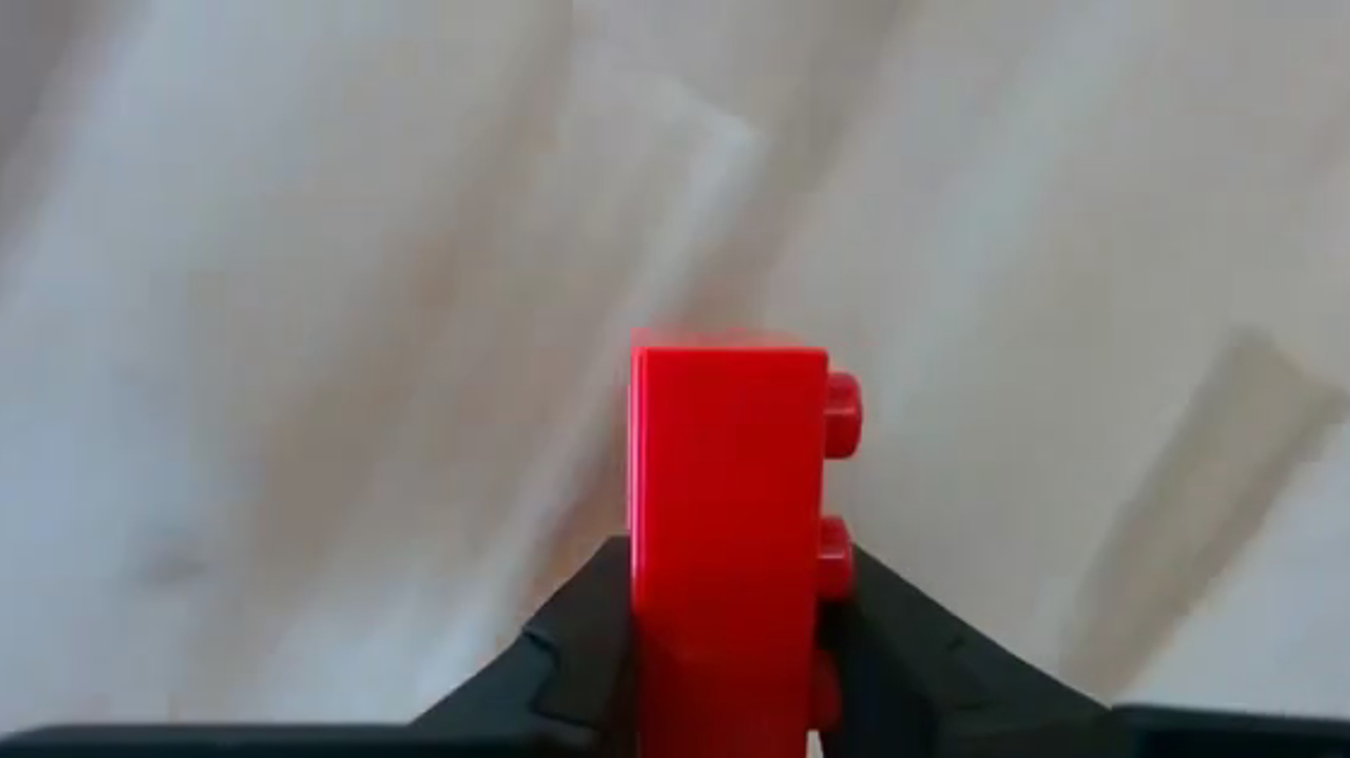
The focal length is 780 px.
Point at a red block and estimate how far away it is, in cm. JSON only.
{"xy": [720, 482], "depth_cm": 7.9}
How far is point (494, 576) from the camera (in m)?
0.124
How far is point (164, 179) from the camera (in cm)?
10.7
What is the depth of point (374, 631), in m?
0.122
